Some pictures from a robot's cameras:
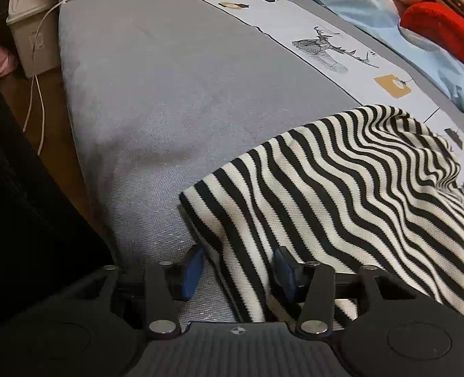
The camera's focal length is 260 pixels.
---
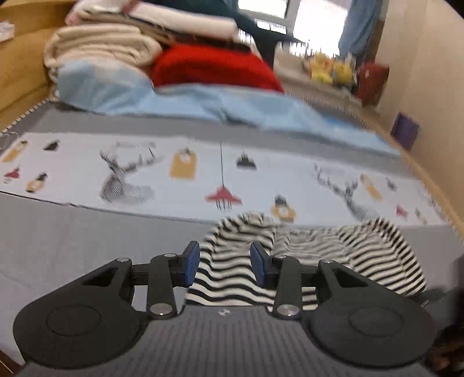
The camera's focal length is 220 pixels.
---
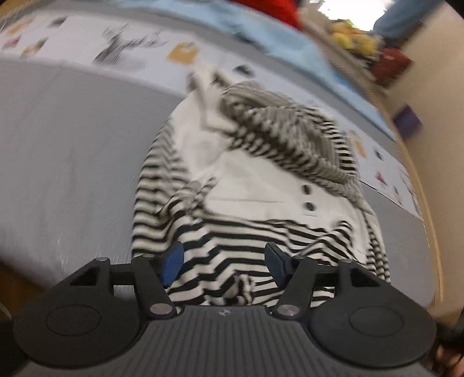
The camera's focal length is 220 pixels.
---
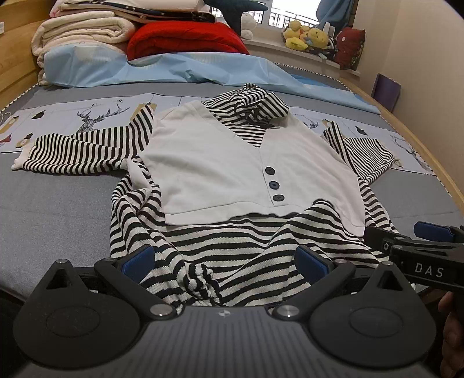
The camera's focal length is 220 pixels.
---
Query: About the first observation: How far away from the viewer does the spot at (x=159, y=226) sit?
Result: Approximately 7.2 inches.
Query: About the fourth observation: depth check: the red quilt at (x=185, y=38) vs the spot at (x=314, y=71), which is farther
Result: It's the spot at (x=314, y=71).
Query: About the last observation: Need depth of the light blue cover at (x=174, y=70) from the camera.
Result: 31.0 inches.
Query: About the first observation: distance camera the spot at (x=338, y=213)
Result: The spot at (x=338, y=213) sits about 6.9 inches away.
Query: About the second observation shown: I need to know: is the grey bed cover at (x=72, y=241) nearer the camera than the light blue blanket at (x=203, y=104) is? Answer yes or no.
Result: yes
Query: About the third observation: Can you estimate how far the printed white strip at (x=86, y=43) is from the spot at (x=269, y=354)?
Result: Looks like 23.5 inches.
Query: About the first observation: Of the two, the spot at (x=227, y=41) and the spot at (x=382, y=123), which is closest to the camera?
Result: the spot at (x=382, y=123)
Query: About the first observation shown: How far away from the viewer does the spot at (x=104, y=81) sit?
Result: Roughly 10.8 inches.
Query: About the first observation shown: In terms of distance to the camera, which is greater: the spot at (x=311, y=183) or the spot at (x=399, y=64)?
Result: Looks like the spot at (x=399, y=64).
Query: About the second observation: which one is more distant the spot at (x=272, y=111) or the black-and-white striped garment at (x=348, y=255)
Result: The spot at (x=272, y=111) is further away.
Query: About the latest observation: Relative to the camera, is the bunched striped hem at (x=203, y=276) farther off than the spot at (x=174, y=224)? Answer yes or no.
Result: no
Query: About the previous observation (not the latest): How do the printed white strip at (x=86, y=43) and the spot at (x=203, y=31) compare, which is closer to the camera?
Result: That's the printed white strip at (x=86, y=43).
